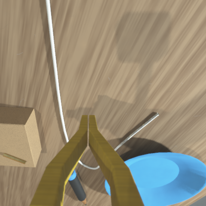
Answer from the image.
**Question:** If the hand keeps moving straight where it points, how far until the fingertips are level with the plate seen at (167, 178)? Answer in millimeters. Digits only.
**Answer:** 59

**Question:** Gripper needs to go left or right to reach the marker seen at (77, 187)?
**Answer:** left

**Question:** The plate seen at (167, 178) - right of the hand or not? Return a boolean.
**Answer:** True

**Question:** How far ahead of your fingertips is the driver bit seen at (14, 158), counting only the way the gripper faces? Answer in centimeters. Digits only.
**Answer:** 2.7

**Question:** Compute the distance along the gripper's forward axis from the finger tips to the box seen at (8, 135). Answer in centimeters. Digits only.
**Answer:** 3.0

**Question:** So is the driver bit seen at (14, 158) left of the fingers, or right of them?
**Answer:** left

